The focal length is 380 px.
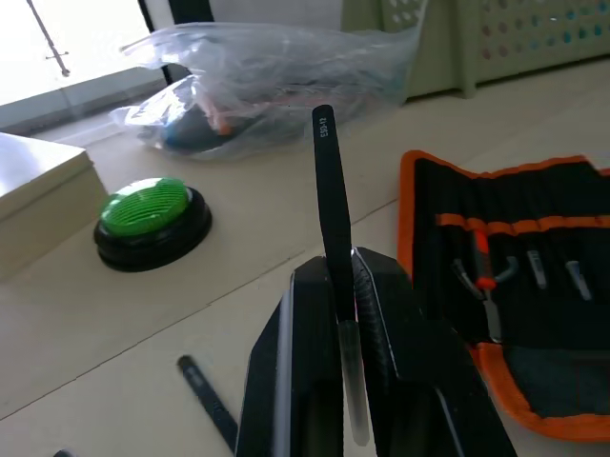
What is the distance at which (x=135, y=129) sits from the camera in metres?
0.42

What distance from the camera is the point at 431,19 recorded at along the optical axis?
358 millimetres

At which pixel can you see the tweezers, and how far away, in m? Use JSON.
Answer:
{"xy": [203, 395], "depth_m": 0.179}

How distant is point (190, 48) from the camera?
35.9 centimetres

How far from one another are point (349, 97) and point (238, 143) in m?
0.12

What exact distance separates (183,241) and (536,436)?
22.8 cm

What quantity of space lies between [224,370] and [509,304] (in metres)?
0.15

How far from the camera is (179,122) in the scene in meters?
0.38

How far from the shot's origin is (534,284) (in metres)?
0.20

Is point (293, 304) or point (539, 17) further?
point (539, 17)

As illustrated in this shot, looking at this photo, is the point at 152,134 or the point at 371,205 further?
the point at 152,134

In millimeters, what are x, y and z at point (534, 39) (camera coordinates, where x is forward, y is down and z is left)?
(370, -188, -229)

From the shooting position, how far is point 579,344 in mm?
171

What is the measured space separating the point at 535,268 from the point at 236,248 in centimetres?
18.8

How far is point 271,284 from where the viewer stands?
9.25 inches

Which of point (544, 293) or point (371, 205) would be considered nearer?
point (544, 293)

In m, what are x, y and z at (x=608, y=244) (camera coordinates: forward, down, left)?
(0.211, 0.010, -0.173)

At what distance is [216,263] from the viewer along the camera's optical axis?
0.849 feet
